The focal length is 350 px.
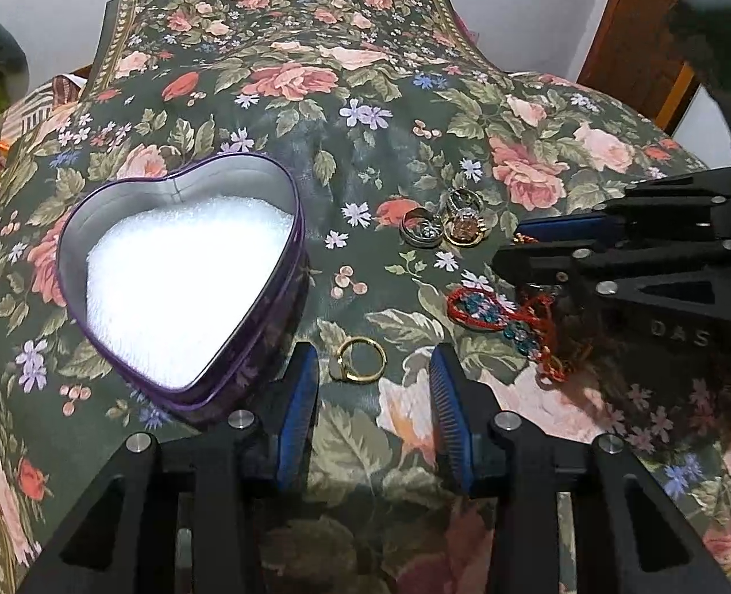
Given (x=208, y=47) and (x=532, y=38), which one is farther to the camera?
(x=532, y=38)

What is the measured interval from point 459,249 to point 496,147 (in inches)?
3.42

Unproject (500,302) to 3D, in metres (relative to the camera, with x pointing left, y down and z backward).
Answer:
(-0.059, 0.003, -0.148)

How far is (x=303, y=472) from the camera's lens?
101mm

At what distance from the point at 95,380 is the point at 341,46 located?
11.51 inches

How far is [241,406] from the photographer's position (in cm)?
11.4

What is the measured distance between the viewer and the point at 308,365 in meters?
0.111

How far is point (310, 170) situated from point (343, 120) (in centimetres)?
3.6

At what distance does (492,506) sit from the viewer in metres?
0.099

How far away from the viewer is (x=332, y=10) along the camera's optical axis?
1.582 feet

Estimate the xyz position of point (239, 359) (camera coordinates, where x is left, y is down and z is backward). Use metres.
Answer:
(0.037, 0.019, -0.099)

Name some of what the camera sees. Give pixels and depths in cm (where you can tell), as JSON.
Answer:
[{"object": "small gold ring", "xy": [361, 362]}, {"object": "floral cloth", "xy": [318, 85], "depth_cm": 18.5}, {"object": "purple heart tin", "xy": [260, 355], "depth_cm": 11.4}]

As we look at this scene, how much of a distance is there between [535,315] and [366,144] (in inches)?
4.75

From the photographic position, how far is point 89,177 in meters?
0.156

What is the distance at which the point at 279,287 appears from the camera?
0.112 metres

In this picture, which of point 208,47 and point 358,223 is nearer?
point 358,223

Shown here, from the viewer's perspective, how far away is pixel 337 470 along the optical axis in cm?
10.3

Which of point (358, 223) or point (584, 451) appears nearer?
point (584, 451)
